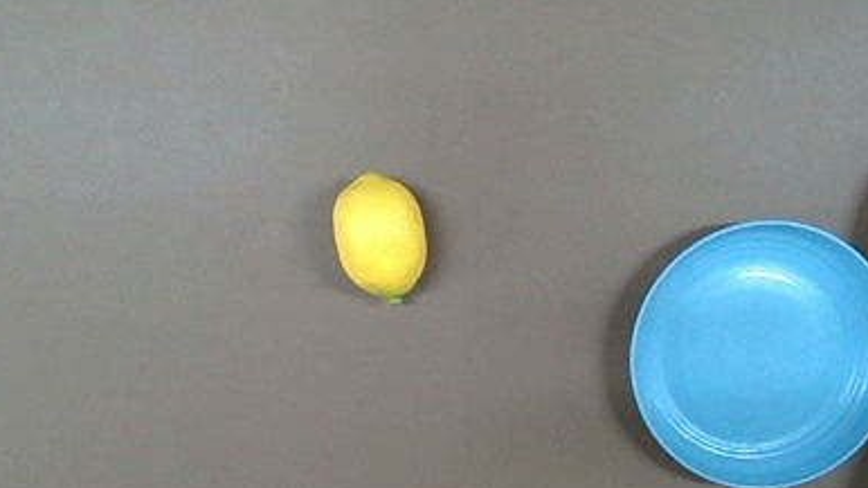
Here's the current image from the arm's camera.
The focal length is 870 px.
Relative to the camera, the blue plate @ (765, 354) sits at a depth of 64.8 centimeters.
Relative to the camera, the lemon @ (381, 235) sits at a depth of 58.5 centimeters.
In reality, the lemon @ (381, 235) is 6.4 centimeters wide.
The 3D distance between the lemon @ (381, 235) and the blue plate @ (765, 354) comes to 30.4 centimeters.
